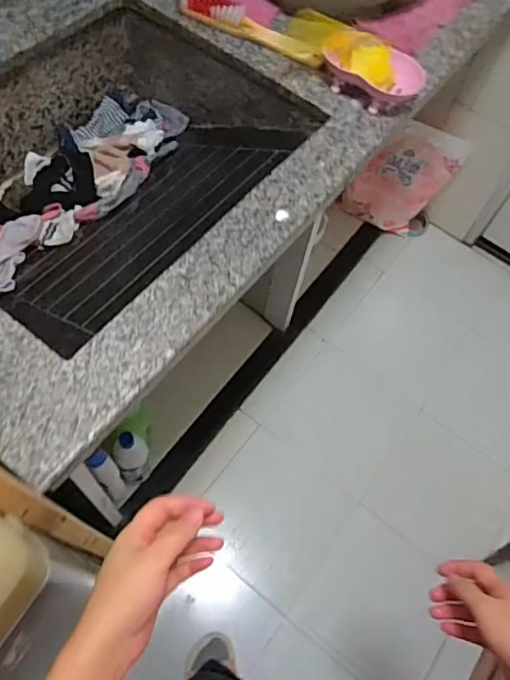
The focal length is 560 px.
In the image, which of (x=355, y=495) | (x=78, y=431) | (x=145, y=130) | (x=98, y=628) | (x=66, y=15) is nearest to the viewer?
(x=98, y=628)

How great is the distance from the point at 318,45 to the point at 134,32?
13.01 inches

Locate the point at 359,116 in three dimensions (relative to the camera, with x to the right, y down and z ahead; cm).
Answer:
(14.7, -31.5, 77.4)

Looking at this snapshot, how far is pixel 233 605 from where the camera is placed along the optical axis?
4.026 ft

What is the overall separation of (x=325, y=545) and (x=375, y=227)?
889 millimetres

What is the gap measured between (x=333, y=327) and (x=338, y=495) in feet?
1.441

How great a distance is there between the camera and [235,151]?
2.832 ft

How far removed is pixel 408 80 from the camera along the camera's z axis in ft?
2.507

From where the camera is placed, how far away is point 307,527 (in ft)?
4.227

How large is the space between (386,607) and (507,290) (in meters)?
0.956

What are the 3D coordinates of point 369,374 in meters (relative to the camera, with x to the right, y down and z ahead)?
(0.306, 0.091, 1.495)

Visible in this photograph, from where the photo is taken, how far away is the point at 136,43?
3.050 feet

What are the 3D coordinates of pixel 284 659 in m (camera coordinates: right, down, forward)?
(0.063, 0.669, 1.188)

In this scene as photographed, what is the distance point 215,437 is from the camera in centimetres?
135.6

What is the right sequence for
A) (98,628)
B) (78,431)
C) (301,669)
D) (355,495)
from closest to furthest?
(98,628)
(78,431)
(301,669)
(355,495)

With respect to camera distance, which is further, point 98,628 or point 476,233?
point 476,233

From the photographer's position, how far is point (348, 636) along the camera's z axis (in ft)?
3.981

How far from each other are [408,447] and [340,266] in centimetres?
52.1

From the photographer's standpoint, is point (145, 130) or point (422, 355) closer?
point (145, 130)

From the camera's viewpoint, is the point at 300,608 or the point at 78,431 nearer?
the point at 78,431

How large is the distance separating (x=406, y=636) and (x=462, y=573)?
760 millimetres

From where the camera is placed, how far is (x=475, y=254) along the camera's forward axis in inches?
66.06

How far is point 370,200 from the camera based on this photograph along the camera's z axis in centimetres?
157.1
